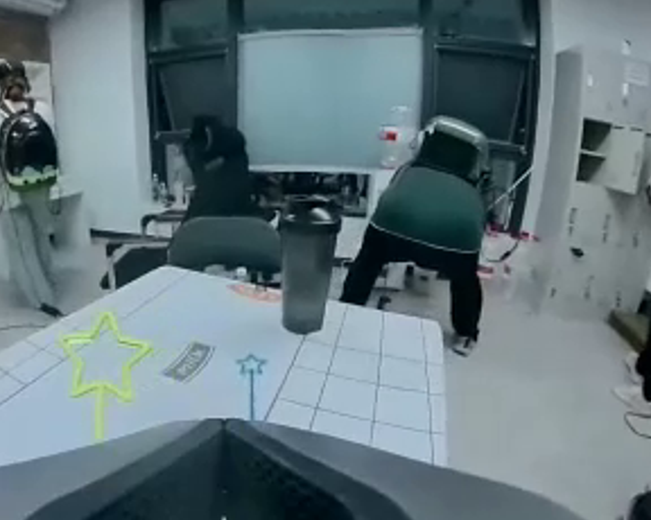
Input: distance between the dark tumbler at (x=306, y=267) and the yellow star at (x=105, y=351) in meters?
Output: 0.32
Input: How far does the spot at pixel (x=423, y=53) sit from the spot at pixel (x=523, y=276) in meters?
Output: 1.93
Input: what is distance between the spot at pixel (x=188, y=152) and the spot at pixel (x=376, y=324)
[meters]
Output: 2.23
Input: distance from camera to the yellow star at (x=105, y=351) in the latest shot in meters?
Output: 0.42
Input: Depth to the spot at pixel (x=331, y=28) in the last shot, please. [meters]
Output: 2.71
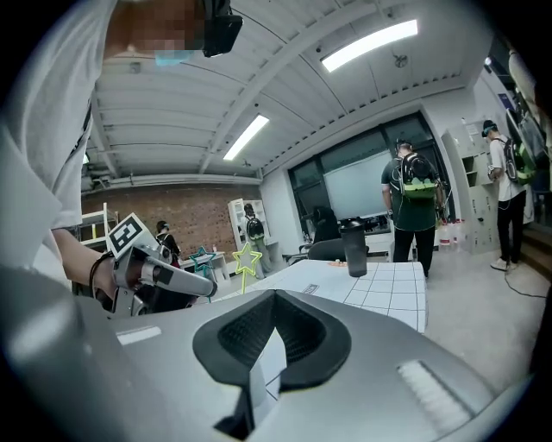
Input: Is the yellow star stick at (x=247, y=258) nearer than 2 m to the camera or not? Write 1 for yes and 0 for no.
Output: 0
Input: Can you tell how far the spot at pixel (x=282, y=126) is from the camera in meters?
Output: 2.20
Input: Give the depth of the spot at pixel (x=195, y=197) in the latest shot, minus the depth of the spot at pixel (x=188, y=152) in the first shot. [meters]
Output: 0.58
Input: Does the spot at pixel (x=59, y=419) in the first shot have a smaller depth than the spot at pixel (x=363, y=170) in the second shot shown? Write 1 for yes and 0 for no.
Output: 1
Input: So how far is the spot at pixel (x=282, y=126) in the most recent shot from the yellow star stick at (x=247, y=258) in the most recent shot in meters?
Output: 3.02
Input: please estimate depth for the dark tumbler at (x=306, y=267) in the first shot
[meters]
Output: 0.51
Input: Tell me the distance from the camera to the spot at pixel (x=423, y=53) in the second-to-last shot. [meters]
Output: 2.67
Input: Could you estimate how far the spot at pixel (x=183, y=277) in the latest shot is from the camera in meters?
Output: 0.15
